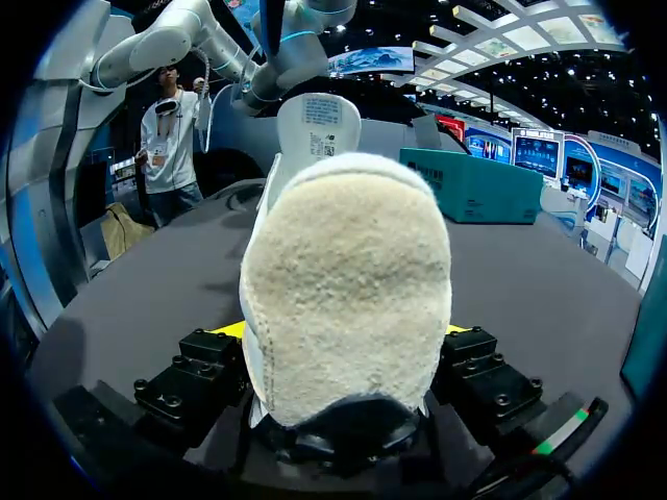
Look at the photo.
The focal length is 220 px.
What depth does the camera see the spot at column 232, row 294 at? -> I'd say 7.5 inches.
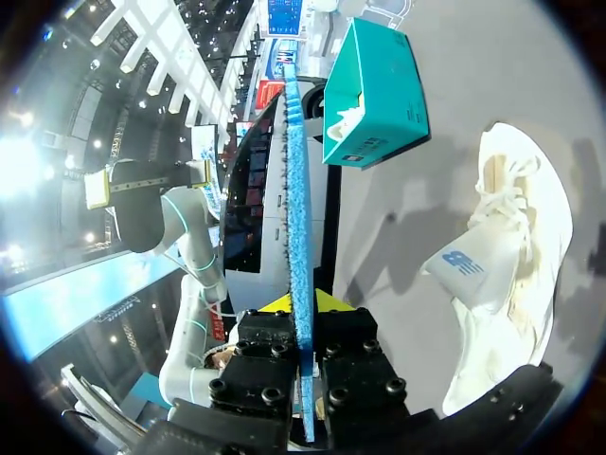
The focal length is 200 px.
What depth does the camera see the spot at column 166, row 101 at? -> I'd say 177.1 inches.
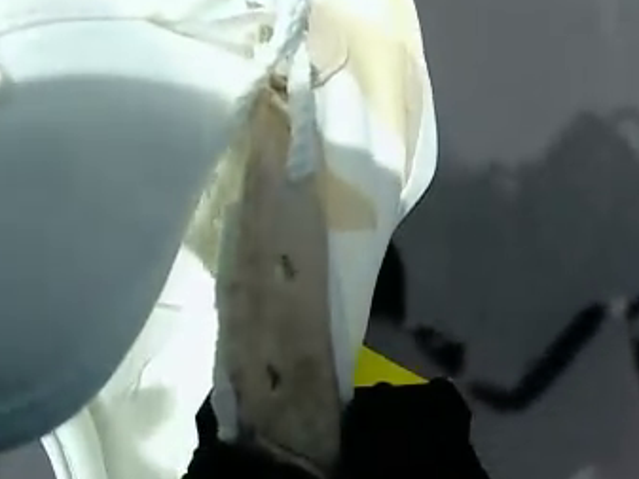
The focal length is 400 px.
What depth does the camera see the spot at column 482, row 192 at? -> I'd say 8.4 inches.
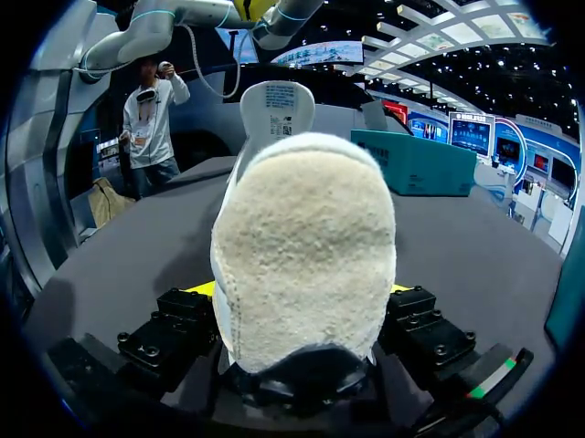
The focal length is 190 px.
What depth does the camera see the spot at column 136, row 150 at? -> I'd say 39.2 inches.
